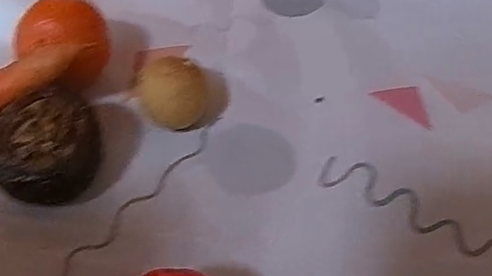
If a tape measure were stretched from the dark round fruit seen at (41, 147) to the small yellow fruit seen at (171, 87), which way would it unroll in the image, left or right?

right

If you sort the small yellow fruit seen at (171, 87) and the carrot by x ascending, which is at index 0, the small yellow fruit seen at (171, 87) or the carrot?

the carrot

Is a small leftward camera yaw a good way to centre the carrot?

yes

